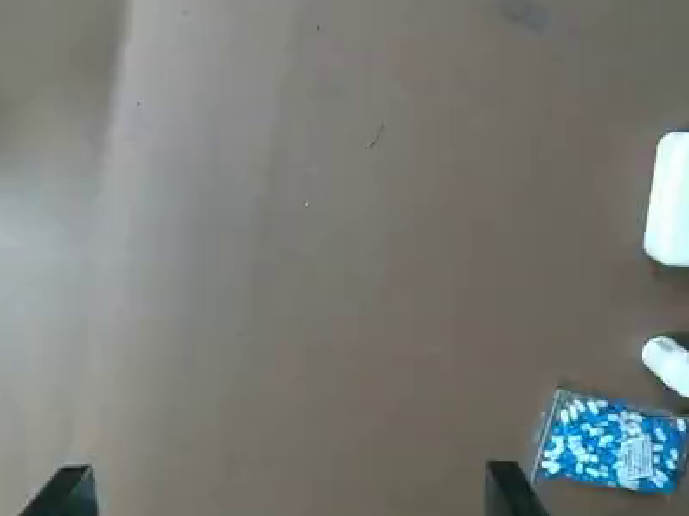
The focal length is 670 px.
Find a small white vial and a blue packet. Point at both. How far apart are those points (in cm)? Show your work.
Small white vial: at (670, 362), depth ≈ 56.1 cm
Blue packet: at (598, 440), depth ≈ 60.5 cm
Difference across the image ≈ 9.0 cm
Depth difference = 60.5 - 56.1 = 4.4 cm
Straight-line distance = √(difference across the image² + depth difference²) = √(9.0² + 4.4²) = 10.0 cm
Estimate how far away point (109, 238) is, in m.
0.561
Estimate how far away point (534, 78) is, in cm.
53.8
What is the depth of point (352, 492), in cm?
62.1
